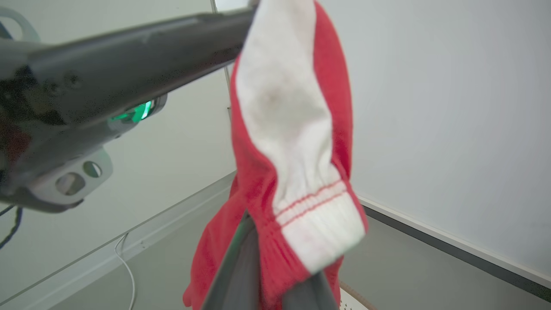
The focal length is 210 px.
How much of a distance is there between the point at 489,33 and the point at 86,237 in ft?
3.58

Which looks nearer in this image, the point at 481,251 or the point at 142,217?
the point at 481,251

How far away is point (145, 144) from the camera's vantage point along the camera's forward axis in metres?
0.64

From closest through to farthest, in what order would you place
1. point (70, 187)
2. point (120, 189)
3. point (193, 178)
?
point (70, 187), point (120, 189), point (193, 178)

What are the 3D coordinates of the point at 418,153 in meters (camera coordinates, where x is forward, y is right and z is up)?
(0.582, 0.401, 0.050)

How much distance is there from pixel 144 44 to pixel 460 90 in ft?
2.01

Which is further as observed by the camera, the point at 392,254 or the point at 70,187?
the point at 392,254

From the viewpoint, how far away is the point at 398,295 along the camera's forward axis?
0.55 metres

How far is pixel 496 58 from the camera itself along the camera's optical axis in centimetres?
38.2

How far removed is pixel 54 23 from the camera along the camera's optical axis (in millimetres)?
440

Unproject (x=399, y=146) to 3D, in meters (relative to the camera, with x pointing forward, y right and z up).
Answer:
(0.613, 0.365, 0.074)

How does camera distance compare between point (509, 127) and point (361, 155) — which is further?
point (361, 155)

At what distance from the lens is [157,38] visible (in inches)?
2.41

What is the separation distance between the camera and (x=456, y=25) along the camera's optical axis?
40.8 cm

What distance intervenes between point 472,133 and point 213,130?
2.549ft

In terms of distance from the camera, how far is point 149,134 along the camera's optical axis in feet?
2.10

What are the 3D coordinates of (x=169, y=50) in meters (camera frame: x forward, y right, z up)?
(0.063, -0.032, 0.037)

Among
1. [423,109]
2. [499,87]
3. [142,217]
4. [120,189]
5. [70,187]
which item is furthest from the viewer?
[142,217]

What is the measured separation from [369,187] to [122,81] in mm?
805

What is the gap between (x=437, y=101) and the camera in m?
0.49

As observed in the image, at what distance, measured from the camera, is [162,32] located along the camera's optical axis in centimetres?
6.2

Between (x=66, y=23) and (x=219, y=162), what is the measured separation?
1.889ft

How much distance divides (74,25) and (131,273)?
2.223 ft
